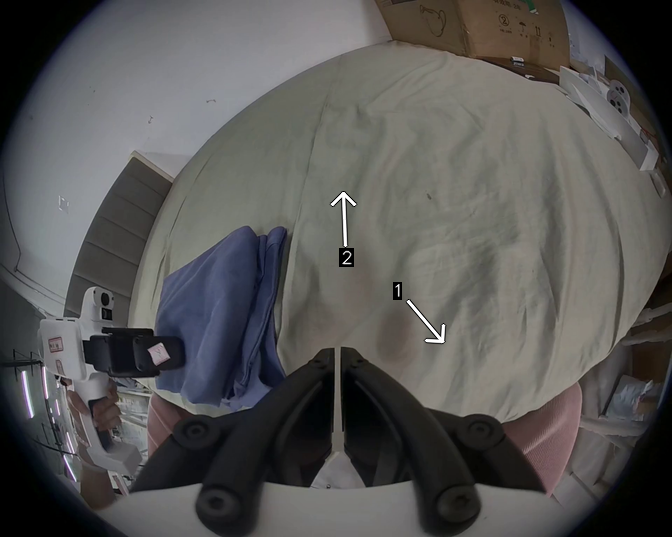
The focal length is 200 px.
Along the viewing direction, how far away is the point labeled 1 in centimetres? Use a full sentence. From the lens, the point labeled 1 is about 11.3 cm away.
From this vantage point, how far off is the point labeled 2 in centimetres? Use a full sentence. Relative to the camera, the point labeled 2 sits at a depth of 19.1 cm.
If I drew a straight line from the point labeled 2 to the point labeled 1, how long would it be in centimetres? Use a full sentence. A string stretched from the point labeled 2 to the point labeled 1 would measure 15.9 cm.
